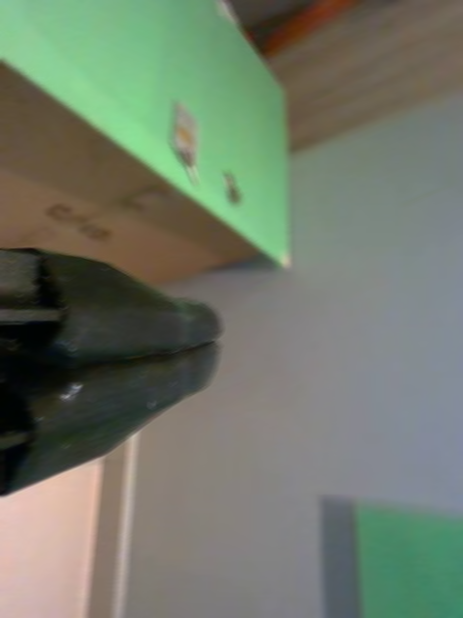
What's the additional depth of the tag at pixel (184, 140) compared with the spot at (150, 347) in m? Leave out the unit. 0.486
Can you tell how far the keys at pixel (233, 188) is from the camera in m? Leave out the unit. 0.632
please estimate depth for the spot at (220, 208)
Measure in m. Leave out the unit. 0.598
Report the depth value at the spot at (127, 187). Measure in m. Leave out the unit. 0.565
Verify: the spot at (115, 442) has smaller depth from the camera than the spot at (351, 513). Yep.
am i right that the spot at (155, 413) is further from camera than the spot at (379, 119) Nope.
